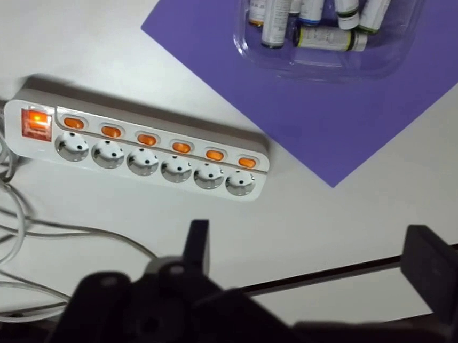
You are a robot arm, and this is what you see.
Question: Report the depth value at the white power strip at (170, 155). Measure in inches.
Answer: roughly 18.9 in

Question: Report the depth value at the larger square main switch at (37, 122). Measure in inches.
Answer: roughly 17.6 in

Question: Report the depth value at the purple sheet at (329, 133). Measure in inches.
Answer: roughly 20.2 in

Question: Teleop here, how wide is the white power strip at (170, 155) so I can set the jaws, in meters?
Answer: roughly 0.082 m

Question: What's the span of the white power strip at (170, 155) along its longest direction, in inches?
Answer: roughly 12.3 in

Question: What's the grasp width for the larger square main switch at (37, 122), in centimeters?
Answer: roughly 3.3 cm

